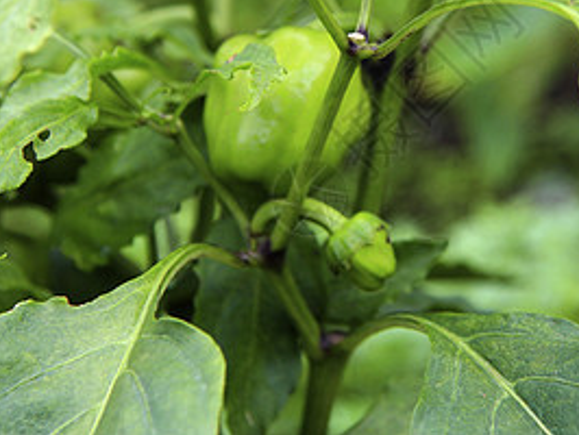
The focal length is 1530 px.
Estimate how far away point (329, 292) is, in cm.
63.8
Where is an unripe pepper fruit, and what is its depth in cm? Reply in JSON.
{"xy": [279, 109], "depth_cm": 56.5}
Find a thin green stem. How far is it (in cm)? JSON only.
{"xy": [314, 148], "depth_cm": 52.8}
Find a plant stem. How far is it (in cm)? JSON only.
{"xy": [397, 72], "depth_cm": 58.6}
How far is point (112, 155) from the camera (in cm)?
62.4
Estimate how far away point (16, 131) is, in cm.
52.4
